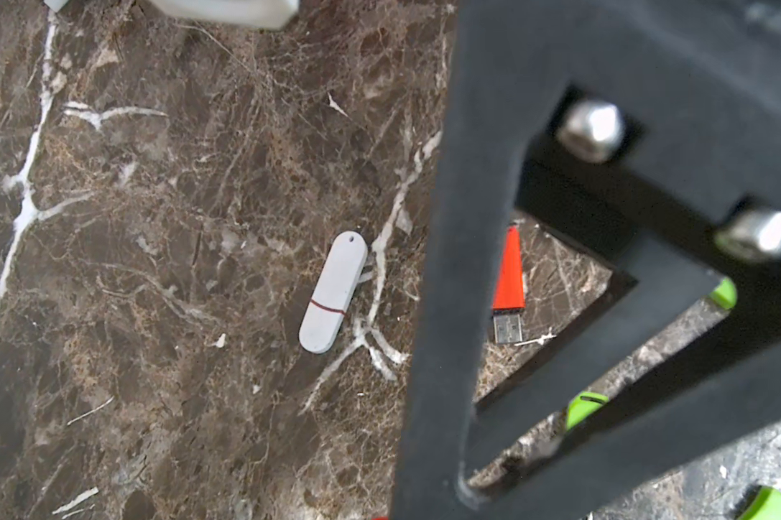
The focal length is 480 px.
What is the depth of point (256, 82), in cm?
28.1
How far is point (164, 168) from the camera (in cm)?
27.8
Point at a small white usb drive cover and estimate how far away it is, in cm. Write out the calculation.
Position in the image: (343, 265)
Edge pixels: (310, 351), (355, 233)
Size in pixels = √((355 - 310)² + (351 - 233)²) = 126 px
True size ≈ 6.0 cm
Depth = focal length × true size / size in pixels = 480 × 6.0 / 126 = 22.9 cm
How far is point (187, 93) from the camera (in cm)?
28.7
